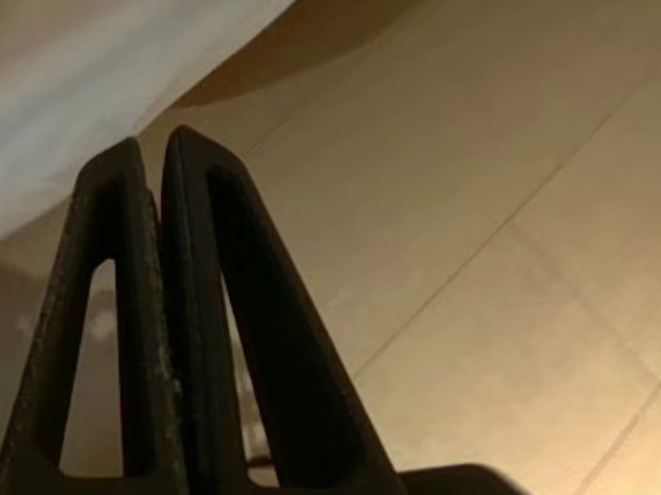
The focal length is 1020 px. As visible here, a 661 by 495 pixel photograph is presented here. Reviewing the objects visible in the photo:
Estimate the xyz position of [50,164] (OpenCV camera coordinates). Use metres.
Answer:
(-0.124, -0.037, 0.442)

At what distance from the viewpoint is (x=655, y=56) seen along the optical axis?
1.17 m

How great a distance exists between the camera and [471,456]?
902 millimetres

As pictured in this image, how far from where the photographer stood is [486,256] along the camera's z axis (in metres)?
0.98

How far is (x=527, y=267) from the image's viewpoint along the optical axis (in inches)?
39.17

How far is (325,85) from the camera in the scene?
95.9cm

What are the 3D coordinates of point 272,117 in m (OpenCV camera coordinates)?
(-0.055, -0.115, 0.920)

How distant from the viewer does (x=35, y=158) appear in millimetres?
436

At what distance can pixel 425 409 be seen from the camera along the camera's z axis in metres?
0.90

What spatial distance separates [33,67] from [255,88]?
0.51 m

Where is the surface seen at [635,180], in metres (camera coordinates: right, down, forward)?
(0.281, -0.066, 1.092)

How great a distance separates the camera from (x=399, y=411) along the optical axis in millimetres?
889

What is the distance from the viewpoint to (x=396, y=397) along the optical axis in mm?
891
